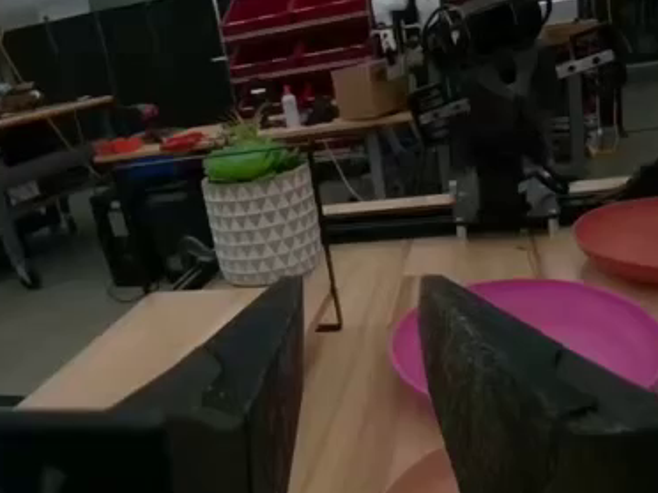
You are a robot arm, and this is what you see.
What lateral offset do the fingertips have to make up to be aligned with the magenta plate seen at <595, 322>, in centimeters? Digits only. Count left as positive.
-20.9
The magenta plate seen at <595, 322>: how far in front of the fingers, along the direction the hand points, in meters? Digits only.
0.299
